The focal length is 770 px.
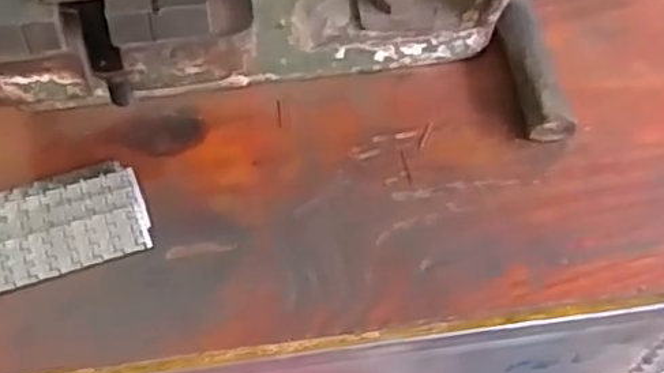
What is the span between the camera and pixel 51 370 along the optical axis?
328mm

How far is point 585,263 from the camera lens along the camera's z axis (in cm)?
36.3

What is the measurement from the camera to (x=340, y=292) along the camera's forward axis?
34.8 cm

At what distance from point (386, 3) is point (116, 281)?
0.202m

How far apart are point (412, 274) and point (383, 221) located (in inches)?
1.19

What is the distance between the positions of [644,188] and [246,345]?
214 mm

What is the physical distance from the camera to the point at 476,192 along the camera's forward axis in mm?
386

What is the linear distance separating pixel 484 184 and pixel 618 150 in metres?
0.077

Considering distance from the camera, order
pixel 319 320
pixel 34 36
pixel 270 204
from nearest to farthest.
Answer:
pixel 34 36, pixel 319 320, pixel 270 204

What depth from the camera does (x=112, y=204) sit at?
35.9 cm

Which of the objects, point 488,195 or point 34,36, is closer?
point 34,36

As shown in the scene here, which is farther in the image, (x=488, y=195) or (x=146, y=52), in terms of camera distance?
(x=488, y=195)

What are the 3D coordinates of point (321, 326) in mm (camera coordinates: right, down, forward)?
(-5, 62, 340)

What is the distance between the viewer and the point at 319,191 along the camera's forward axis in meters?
0.380

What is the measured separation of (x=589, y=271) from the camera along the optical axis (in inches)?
14.16

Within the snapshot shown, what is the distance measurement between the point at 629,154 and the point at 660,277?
0.076 metres

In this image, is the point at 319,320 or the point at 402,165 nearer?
the point at 319,320

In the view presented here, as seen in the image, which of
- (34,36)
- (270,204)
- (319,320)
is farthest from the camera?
(270,204)

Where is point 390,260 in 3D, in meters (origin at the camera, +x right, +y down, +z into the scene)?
(0.027, 0.035, 0.359)

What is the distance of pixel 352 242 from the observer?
363 mm

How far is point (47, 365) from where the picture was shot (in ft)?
1.084

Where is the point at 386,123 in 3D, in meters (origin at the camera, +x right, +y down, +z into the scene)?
(0.029, -0.033, 0.409)

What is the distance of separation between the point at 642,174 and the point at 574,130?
41 mm
